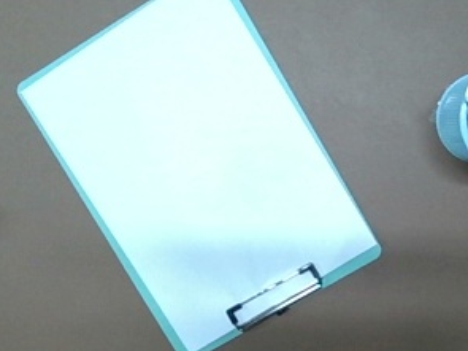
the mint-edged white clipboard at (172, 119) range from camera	57 cm
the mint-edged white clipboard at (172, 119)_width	22 cm
